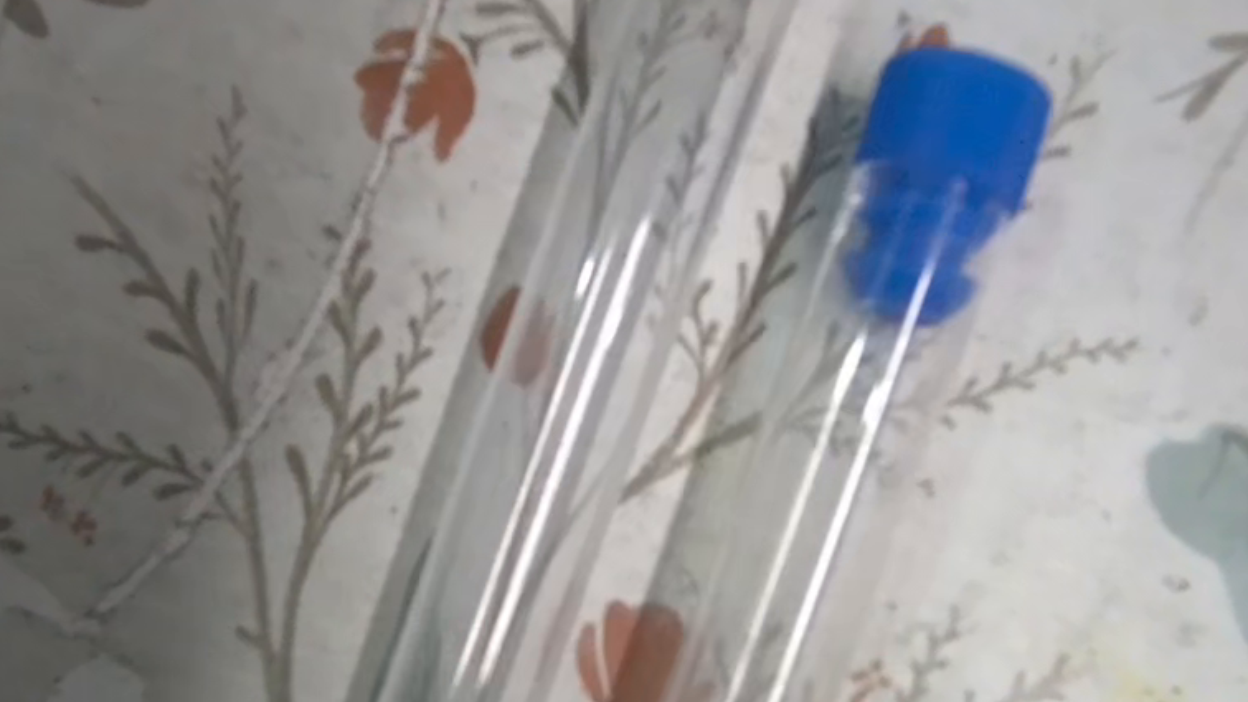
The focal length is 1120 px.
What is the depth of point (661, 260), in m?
0.11
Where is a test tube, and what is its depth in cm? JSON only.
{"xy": [671, 56], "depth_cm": 11.0}
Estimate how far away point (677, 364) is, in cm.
10.8
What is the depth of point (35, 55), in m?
0.11
